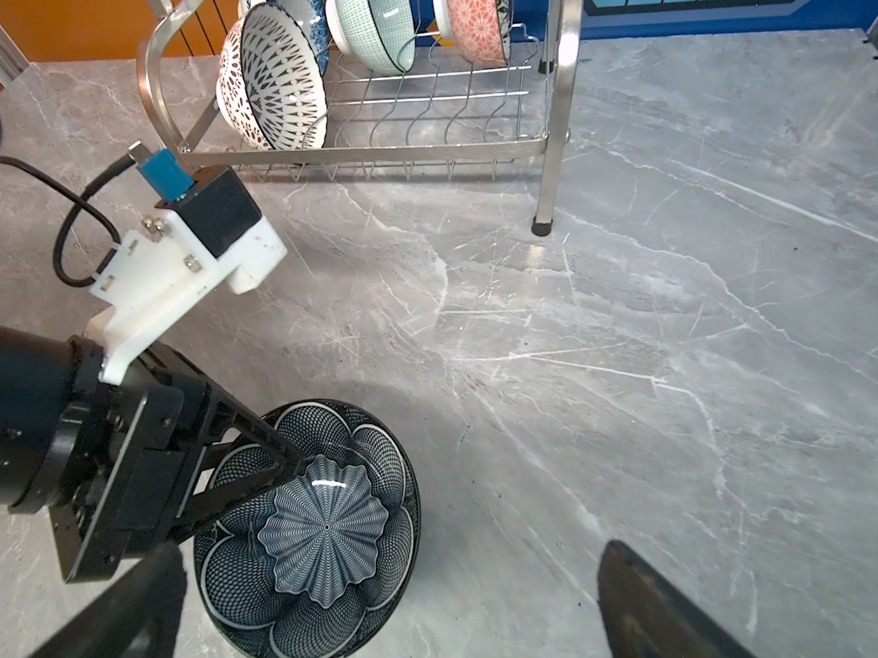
The bowl near (270, 95) doesn't move. Which way, right or left, does the dish rack near (442, 117) need to travel in the image to reach it?
Answer: left
If the gripper has to get closer to the bowl near (270, 95), which way should it move vertically in the image, down or up?
Answer: up
